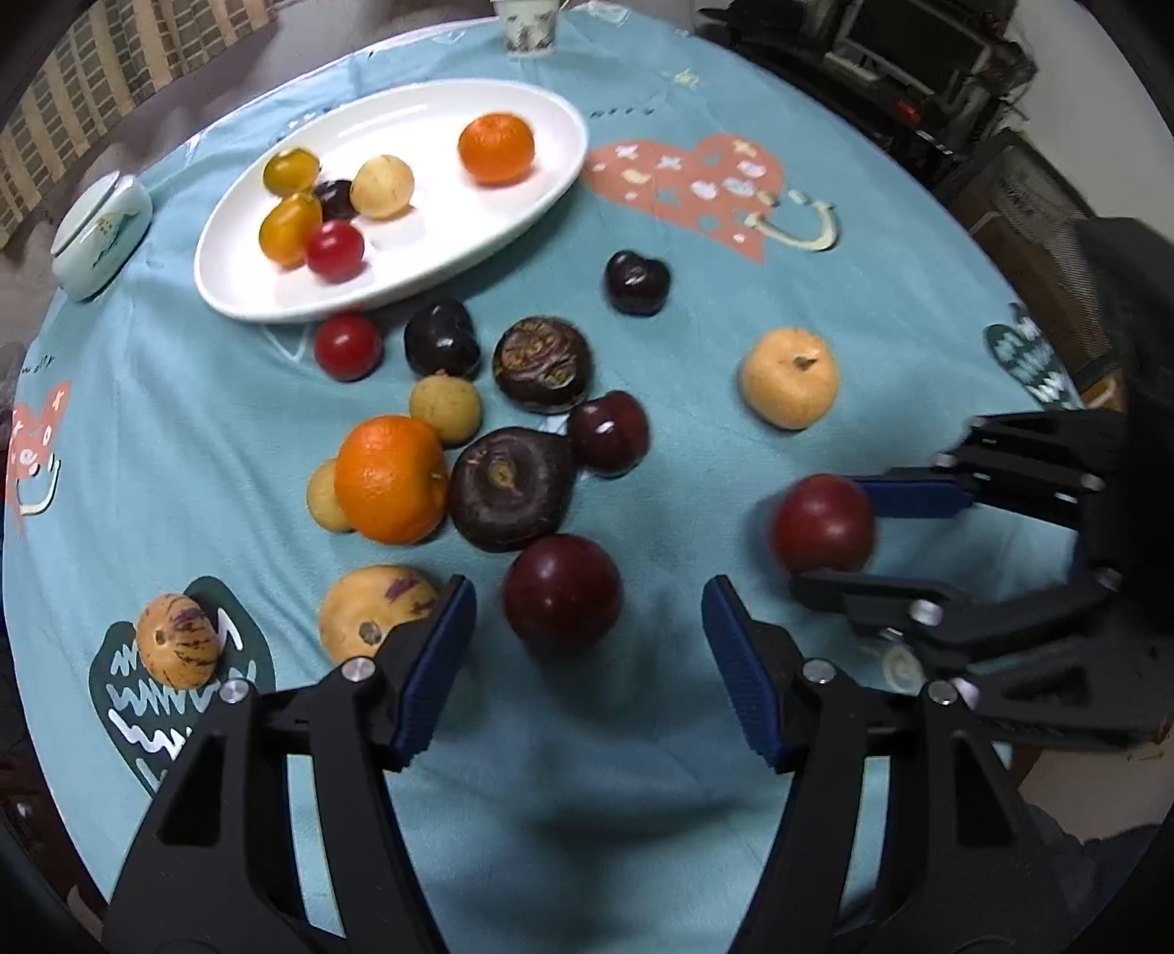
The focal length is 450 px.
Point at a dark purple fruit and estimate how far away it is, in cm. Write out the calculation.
Pixel: (605, 428)
Edge pixels: (573, 450), (647, 420)
Apparent size = sqrt((647 - 573)^2 + (450 - 420)^2) = 80 px
Actual size: about 2.9 cm
Depth = focal length * actual size / apparent size = 450 * 2.9 / 80 = 16.3 cm
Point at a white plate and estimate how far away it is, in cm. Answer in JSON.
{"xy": [454, 223], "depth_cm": 21.3}
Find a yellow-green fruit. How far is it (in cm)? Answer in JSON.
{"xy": [446, 402], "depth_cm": 15.9}
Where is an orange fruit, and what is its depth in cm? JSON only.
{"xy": [389, 465], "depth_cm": 13.3}
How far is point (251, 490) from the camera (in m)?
0.161
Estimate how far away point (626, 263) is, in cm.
18.9
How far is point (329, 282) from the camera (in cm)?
19.4
